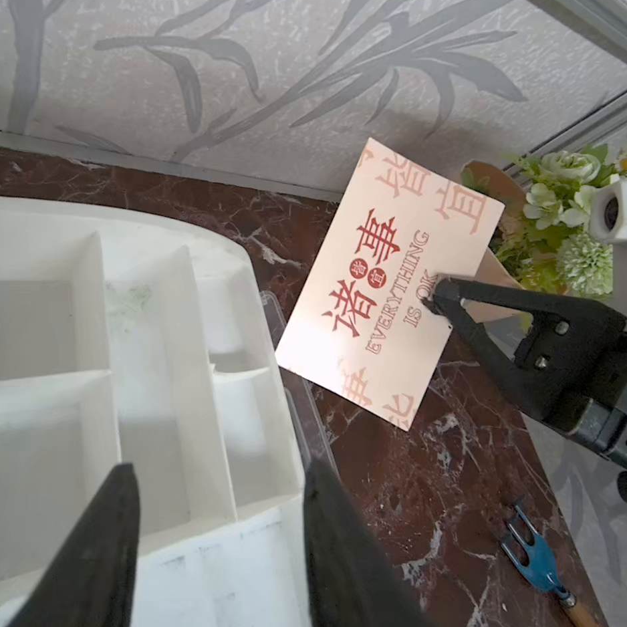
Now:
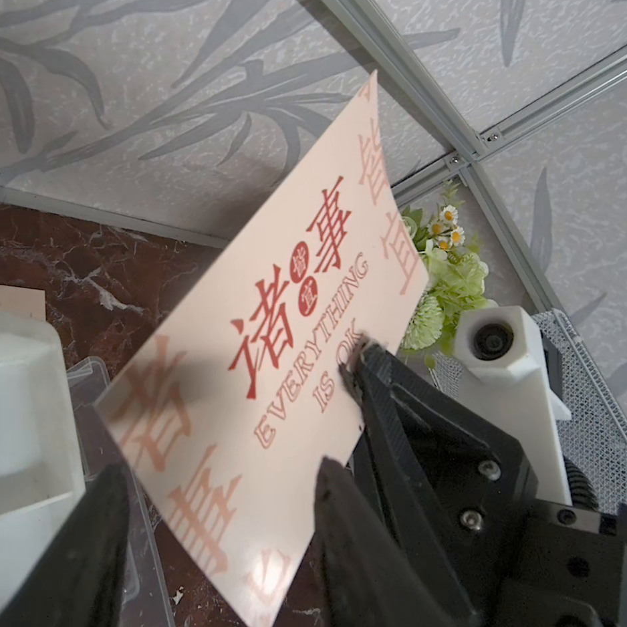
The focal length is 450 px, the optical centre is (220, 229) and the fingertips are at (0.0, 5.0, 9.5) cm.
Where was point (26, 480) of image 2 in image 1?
[235, 358]
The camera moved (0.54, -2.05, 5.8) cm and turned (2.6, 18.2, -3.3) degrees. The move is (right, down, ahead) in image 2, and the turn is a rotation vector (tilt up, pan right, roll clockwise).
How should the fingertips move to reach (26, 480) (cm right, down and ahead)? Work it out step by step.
In image 1: (235, 358)
Lens distortion: small
Without the rotation = (235, 358) rotated by (-2.6, -18.2, 3.3) degrees = (79, 383)
Shift in y = 383 − 480 = -97 px
Pixels from centre = 383 − 229 = 154 px
Depth = (focal length × move down − pixels from centre × move ahead) ÷ shift = (450 × (-2.05) − 154 × 5.8) ÷ (-97) = (-922.5 − 893.2) ÷ (-97) = -1815.7 ÷ (-97) = 18.7 cm
Right of the camera ≈ -8.1 cm
Down from the camera ≈ 9.7 cm
From the fingertips = (right, down, depth) − fingertips = (-8.1, 9.7, 18.7) − (0.0, 5.0, 9.5) = (-8.1, 4.7, 9.2) cm
Between the fingers? no
